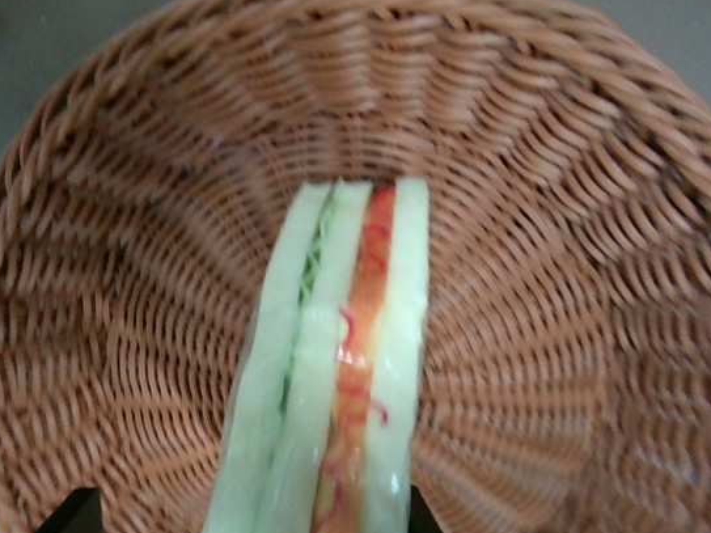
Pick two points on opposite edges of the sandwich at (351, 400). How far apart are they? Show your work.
True size ≈ 5.2 cm
Edge pixels: (234, 391), (416, 405)
Size in pixels = √((416 - 234)² + (405 - 391)²) = 183 px
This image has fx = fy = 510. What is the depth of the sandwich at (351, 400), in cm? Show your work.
Depth = focal length × true size / size in pixels = 510 × 5.2 / 183 = 14.5 cm
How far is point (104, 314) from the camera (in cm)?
22.3
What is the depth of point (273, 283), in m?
0.164
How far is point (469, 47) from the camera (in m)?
0.154
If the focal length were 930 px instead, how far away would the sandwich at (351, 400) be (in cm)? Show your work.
Depth = focal length × true size / size in pixels = 930 × 5.2 / 183 = 26.4 cm
